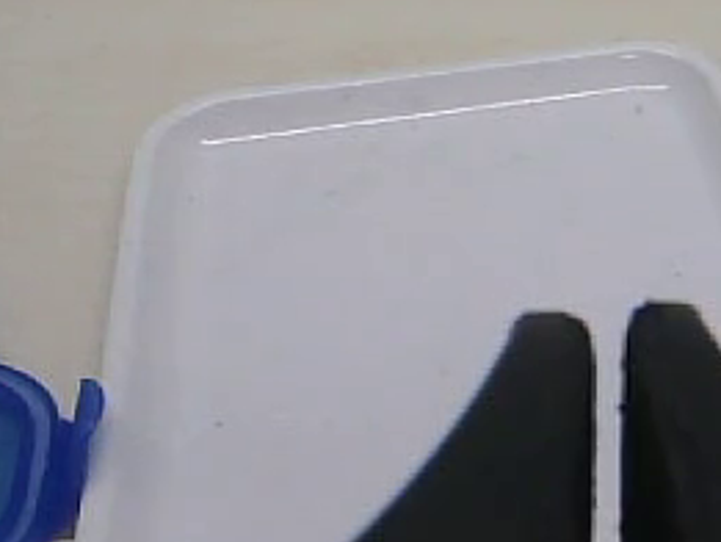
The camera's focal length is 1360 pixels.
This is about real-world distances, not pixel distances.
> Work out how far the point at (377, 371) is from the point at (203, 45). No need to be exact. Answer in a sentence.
The 3D distance between the point at (377, 371) and the point at (203, 45) comes to 191 millimeters.
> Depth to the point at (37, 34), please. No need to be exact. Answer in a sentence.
From where the picture was taken, the point at (37, 34) is about 539 millimeters away.
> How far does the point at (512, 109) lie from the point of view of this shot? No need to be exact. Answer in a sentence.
The distance from the camera to the point at (512, 109) is 465 millimeters.
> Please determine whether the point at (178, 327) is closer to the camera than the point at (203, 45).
yes
